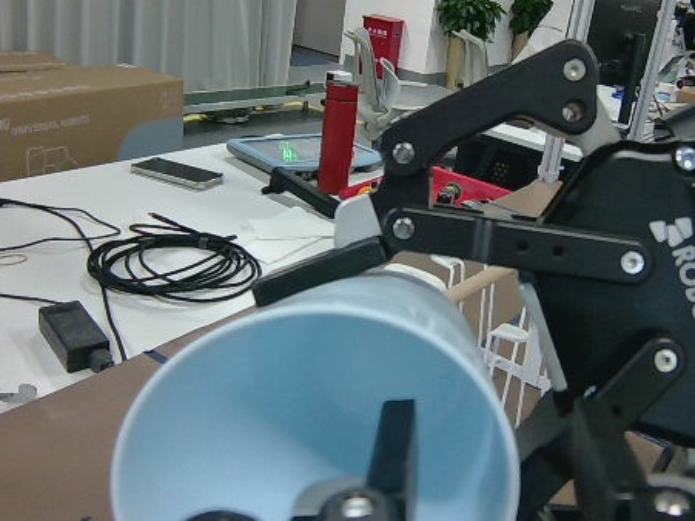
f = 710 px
> What is the lateral distance, with direction, from the gripper tips to the light-blue cup @ (261, 413), in cm? No need to be exact.
Left 7 centimeters
> How far ahead of your fingertips is the light-blue cup @ (261, 413), counting only the way the gripper faces, in cm? No need to be exact.
Approx. 4 centimeters
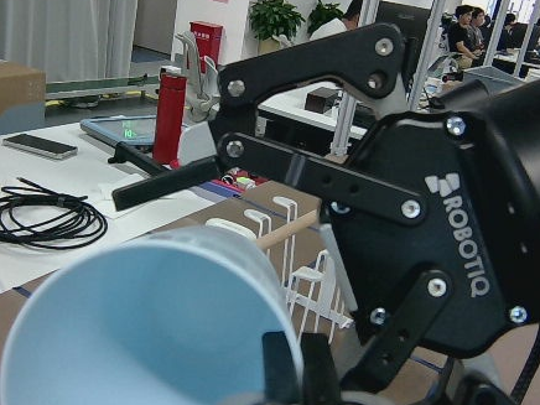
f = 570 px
> What is the lateral distance, with direction, from the gripper tips to the light-blue cup @ (141, 332), in cm? No need to be exact.
Left 5 centimeters
> How far ahead of your fingertips is the light-blue cup @ (141, 332), counting only the way the gripper faces, in cm? No need to be exact.
Approx. 4 centimeters
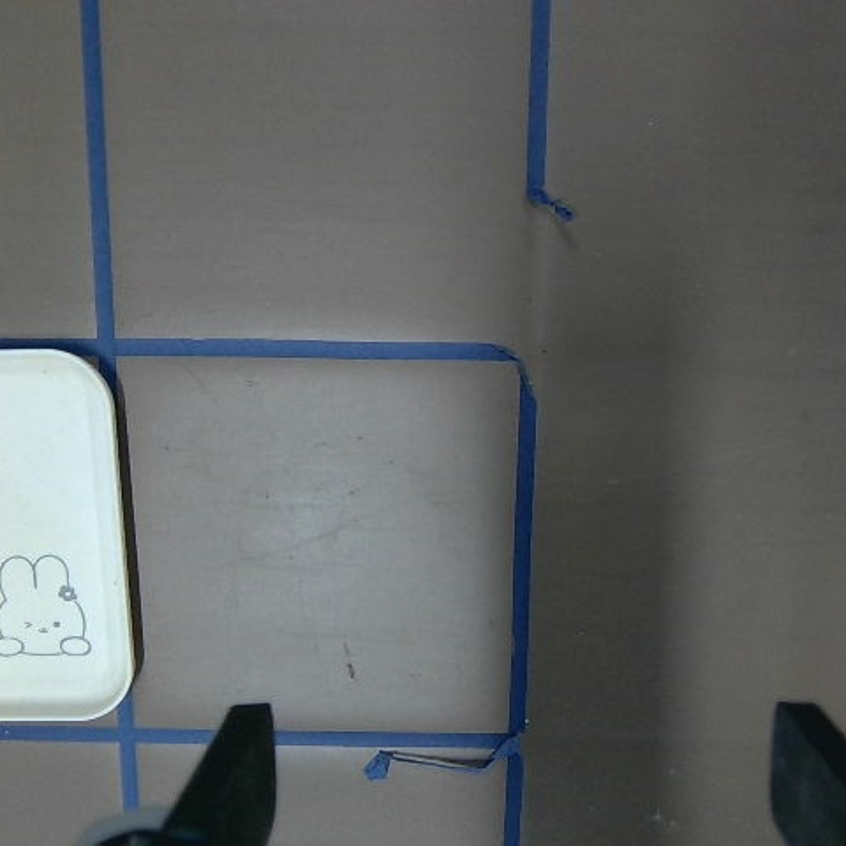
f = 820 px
> What is the lateral distance, with direction, from the gripper tips to the tray @ (11, 510), in cm? No need to be exact.
Left 28 centimeters
> How far ahead of your fingertips is the tray @ (11, 510), counting only the way the gripper faces, in cm? No need to be exact.
Approx. 31 centimeters
